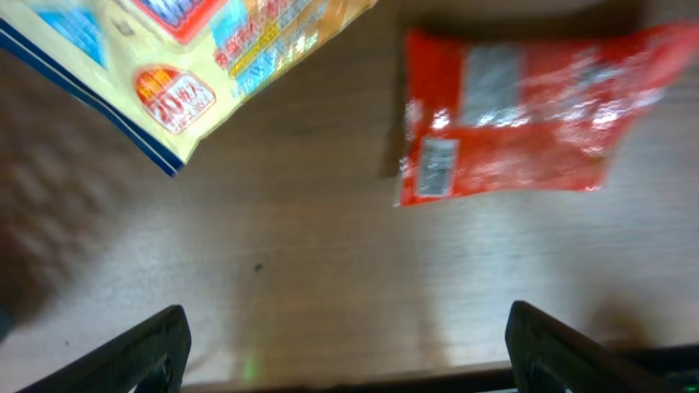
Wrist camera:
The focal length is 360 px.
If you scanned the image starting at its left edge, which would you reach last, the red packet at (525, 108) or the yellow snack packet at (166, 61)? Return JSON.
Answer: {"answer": "the red packet"}
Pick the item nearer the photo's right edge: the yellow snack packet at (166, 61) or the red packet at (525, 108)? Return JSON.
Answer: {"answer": "the red packet"}
